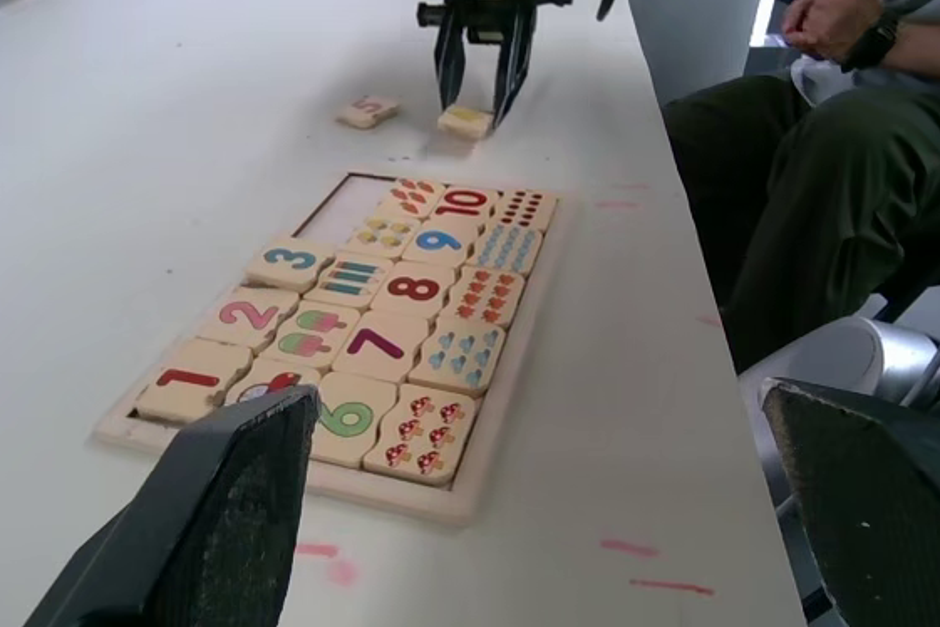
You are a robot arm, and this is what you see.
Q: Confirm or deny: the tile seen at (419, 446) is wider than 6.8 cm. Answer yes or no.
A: No.
